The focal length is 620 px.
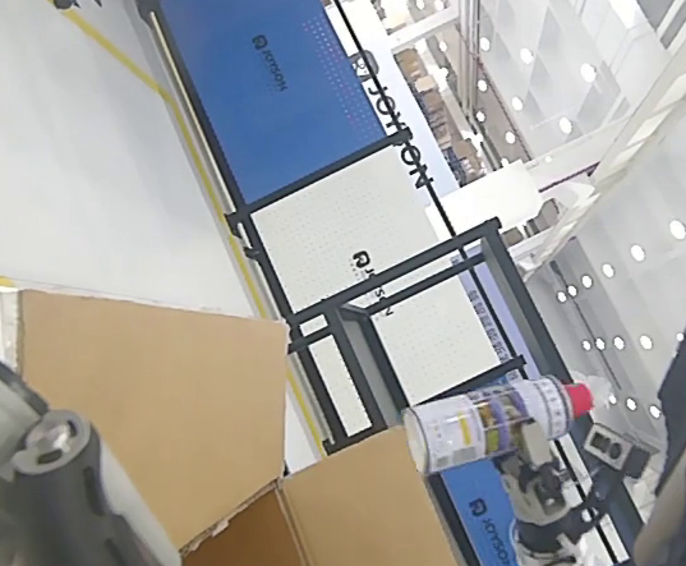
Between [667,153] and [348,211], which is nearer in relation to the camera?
[348,211]

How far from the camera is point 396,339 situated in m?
3.290

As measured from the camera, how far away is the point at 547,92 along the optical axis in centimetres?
685.8

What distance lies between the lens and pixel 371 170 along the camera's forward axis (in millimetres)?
3425

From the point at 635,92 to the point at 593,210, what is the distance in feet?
5.274

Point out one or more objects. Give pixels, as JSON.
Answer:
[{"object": "far-off spray can", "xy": [487, 422]}]

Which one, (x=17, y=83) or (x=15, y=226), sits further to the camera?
(x=17, y=83)

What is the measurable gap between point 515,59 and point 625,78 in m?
1.309

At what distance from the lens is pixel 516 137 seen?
6.882 m

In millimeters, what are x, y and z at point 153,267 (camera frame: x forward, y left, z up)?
(2453, 732, 60)

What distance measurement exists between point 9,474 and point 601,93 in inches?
291.26

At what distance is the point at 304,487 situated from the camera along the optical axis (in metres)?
0.484

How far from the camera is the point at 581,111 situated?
6731 millimetres

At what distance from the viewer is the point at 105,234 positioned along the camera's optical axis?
2184 millimetres

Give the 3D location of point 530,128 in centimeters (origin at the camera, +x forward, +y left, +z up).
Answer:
(692.3, -218.1, 180.0)

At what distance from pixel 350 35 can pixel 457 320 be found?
5.937ft

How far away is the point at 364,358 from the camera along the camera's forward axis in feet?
4.048

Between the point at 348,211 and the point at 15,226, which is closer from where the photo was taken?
the point at 15,226
